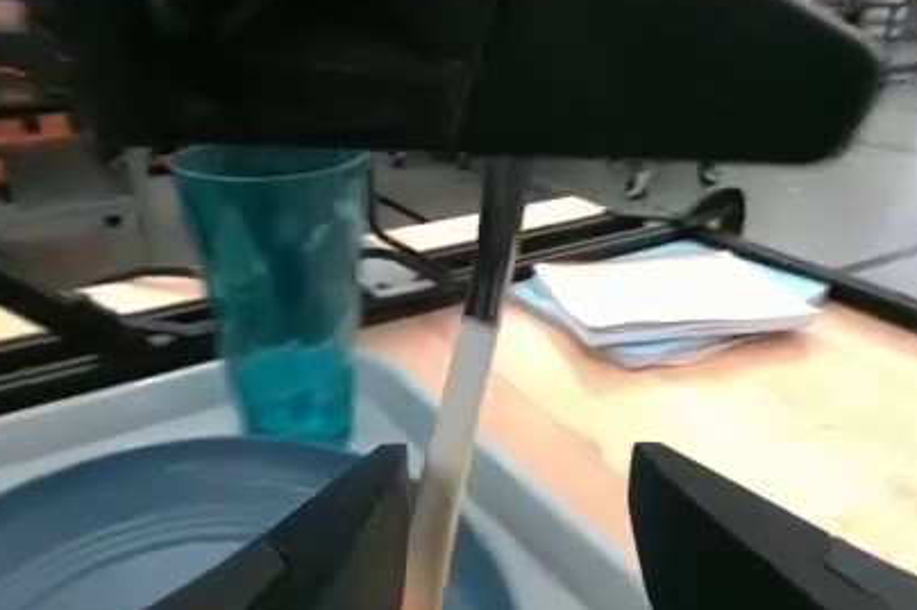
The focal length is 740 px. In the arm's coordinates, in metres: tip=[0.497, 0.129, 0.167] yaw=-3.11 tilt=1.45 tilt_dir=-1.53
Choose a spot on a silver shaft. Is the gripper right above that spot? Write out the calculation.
Silver shaft: pixel (489, 257)
Going straight down, the gripper lands: below the image
Gap right in the image ≈ -0.003 m
Gap up in the image ≈ 0.008 m
Image right, in the arm's axes = (cos(yaw), sin(yaw)) = (cos(-3.11), sin(-3.11)) = (-1.000, -0.032)
Image up, in the arm's axes = (-sin(yaw), cos(yaw)) = (0.032, -1.000)
Move = gap right × image right + gap up × image up = -0.003 × (-1.000, -0.032) + 0.008 × (0.032, -1.000) = (0.003, -0.008) m
Goal = tip + move = (0.497, 0.129) + (0.003, -0.008) = (0.500, 0.121) m
Distance to move = √(0.003² + (-0.008)²) = 0.009 m
Lined up (within 0.02 m)? 0.009 < 0.02, so yes
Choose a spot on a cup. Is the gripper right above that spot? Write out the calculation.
Cup: pixel (275, 273)
Going straight down, the gripper lands: below the image
Gap right in the image ≈ -0.091 m
Gap up in the image ≈ 0.224 m
Image right, in the arm's axes = (cos(yaw), sin(yaw)) = (cos(-3.11), sin(-3.11)) = (-1.000, -0.032)
Image up, in the arm's axes = (-sin(yaw), cos(yaw)) = (0.032, -1.000)
Move = gap right × image right + gap up × image up = -0.091 × (-1.000, -0.032) + 0.224 × (0.032, -1.000) = (0.098, -0.221) m
Goal = tip + move = (0.497, 0.129) + (0.098, -0.221) = (0.595, -0.092) m
Distance to move = √(0.098² + (-0.221)²) = 0.242 m
Lined up (within 0.02 m)? 0.242 ≥ 0.02, so no
